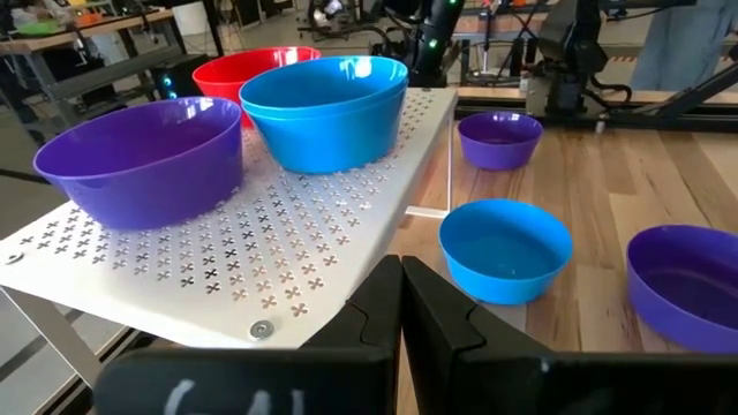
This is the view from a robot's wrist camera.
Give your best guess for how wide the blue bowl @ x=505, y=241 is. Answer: 11.6 centimetres
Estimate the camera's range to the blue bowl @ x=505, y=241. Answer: 40.6 centimetres
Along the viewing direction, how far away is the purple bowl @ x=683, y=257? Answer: 34.8 centimetres
